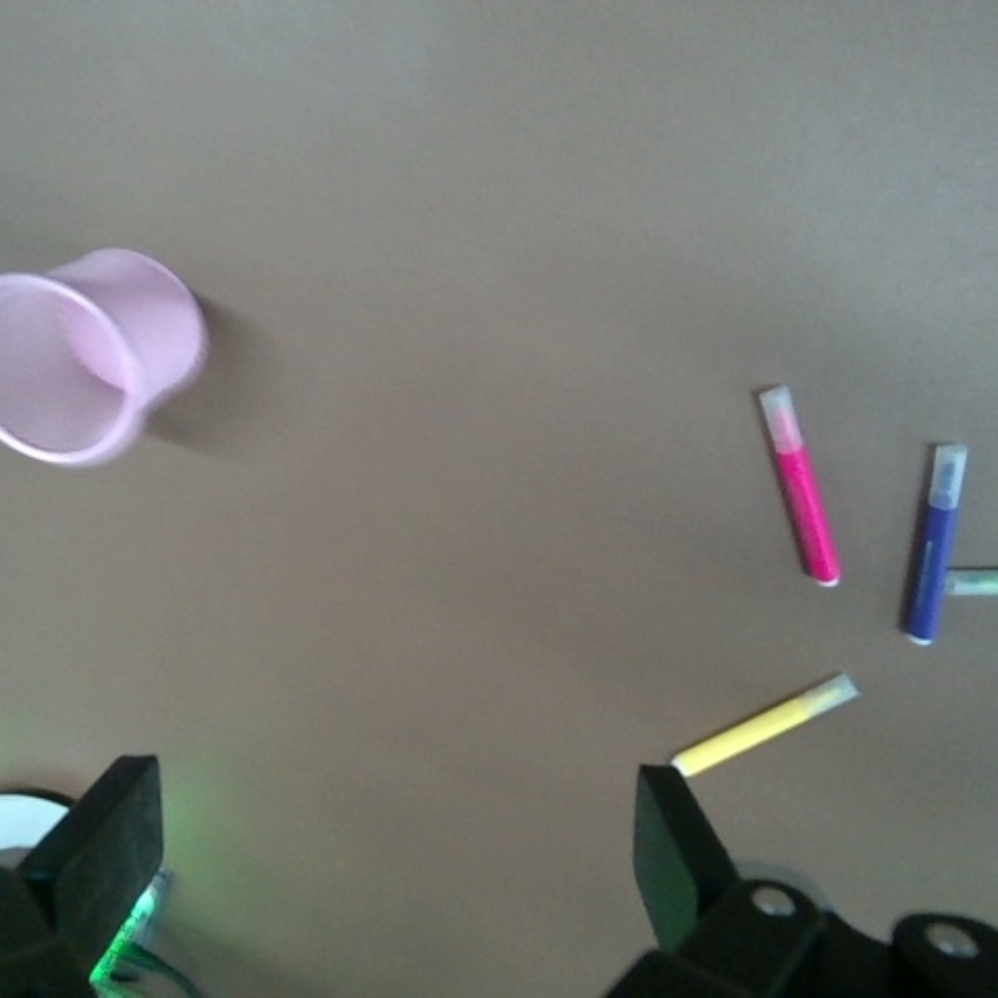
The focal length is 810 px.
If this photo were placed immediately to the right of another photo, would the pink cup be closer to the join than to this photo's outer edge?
Yes.
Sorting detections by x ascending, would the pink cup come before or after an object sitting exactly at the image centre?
Before.
